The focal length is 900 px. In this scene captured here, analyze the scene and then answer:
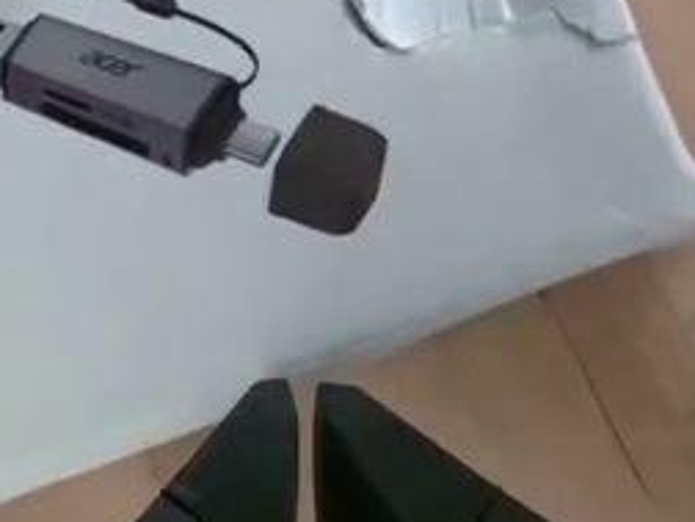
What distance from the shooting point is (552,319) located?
10.7cm

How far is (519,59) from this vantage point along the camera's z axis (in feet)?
0.33

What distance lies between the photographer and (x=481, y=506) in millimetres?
76

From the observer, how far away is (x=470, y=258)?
0.10 metres

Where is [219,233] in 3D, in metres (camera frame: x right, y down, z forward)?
(-0.016, -0.003, 0.112)

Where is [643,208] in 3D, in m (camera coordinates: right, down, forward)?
(0.030, -0.005, 0.096)

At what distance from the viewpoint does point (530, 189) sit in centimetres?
9.8

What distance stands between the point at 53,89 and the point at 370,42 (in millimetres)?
44

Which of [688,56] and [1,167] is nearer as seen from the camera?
[688,56]

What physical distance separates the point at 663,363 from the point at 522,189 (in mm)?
26

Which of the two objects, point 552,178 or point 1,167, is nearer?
point 552,178

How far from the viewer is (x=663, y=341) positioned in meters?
0.10

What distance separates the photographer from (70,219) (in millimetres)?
122

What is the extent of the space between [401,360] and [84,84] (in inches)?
2.11

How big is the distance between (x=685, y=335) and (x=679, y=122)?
2.3cm

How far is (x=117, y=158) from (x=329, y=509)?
0.05 m

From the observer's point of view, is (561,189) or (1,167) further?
(1,167)

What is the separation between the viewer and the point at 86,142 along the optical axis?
0.391 ft

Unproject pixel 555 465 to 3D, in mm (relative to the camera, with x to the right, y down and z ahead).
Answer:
(24, 24, 109)

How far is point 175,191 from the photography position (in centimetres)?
11.4

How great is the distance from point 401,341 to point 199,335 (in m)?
0.03
